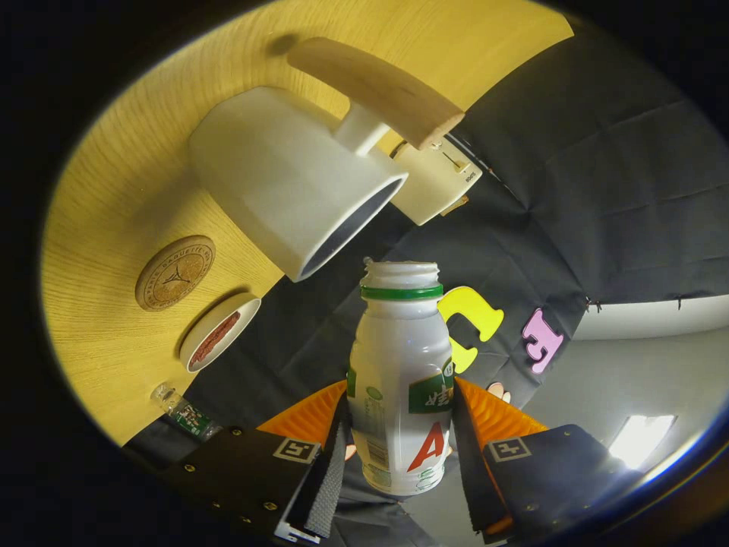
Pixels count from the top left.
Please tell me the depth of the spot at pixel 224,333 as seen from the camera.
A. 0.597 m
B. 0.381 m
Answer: B
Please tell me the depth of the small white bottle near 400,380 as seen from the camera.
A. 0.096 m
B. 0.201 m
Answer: A
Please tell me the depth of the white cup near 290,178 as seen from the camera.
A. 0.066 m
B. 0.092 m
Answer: B
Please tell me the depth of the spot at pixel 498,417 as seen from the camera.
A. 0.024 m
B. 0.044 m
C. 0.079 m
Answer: C
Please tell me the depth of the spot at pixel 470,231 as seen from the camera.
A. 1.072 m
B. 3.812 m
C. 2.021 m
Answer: A
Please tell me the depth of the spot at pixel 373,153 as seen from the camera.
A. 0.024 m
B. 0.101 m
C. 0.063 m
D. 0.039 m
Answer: B
